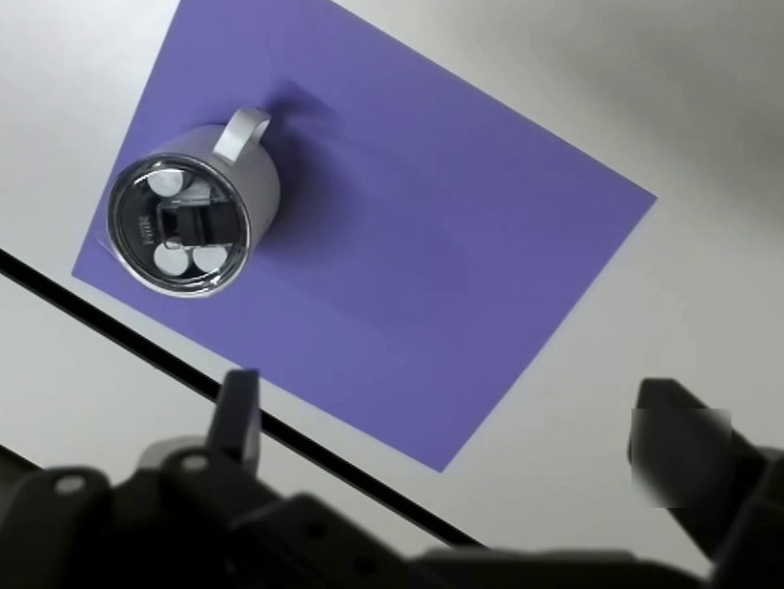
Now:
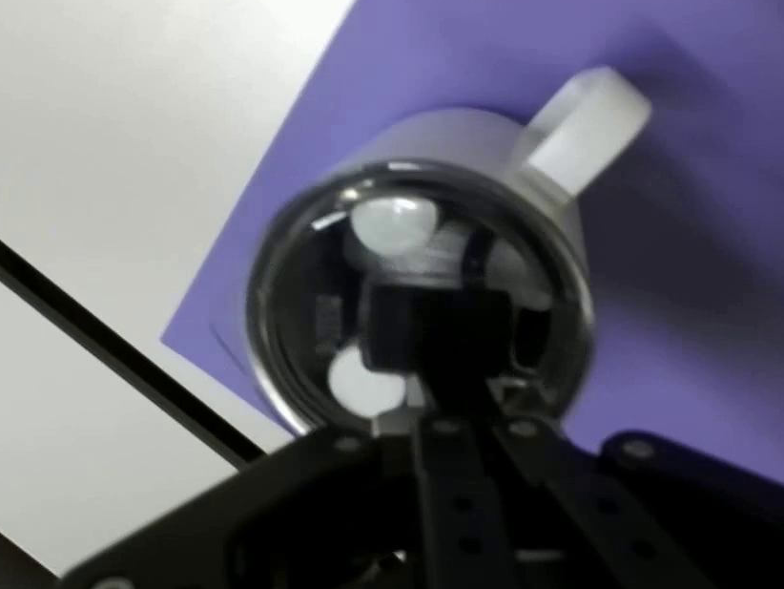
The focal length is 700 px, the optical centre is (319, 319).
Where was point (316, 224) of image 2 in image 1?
[135, 181]
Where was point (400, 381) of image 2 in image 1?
[185, 254]
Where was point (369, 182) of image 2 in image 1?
[151, 162]
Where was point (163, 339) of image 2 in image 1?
[74, 273]
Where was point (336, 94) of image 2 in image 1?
[149, 123]
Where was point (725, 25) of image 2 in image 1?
[321, 77]
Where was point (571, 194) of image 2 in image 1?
[233, 161]
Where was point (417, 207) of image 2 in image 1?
[173, 173]
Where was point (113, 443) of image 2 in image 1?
[47, 349]
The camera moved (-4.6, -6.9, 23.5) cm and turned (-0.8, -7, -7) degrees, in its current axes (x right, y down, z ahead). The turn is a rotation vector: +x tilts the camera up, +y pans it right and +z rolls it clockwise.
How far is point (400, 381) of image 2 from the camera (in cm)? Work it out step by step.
Same point in image 1: (185, 254)
Lens distortion: small
With the camera's turn undone = (185, 254) rotated by (0.8, 7, 7) degrees = (281, 235)
Parallax in y = 235 − 381 = -146 px
Pixels from centre = 235 − 319 = -84 px
Depth = (focal length × move down − pixels from centre × move ahead) / parallax = (700 × (-6.9) − (-84) × 23.5) / (-146) = (-4830 − (-1974)) / (-146) = -2856 / (-146) = 19.6 cm
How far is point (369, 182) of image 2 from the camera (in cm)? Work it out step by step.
Same point in image 1: (151, 162)
Lens distortion: small
With the camera's turn undone = (151, 162) rotated by (0.8, 7, 7) degrees = (259, 141)
Parallax in x = 259 − 369 = -110 px
Pixels from centre = 259 − 319 = -60 px
Depth = (focal length × move right − pixels from centre × move ahead) / parallax = (700 × (-4.6) − (-60) × 23.5) / (-110) = (-3220 − (-1410)) / (-110) = -1810 / (-110) = 16.5 cm
